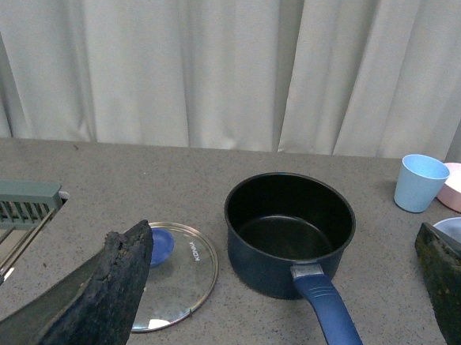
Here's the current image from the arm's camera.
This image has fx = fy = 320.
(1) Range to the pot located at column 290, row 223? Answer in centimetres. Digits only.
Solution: 51
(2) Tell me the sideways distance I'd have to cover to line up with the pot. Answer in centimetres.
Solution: right 5
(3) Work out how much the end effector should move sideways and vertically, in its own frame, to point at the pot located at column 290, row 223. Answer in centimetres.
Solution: right 5, then down 25
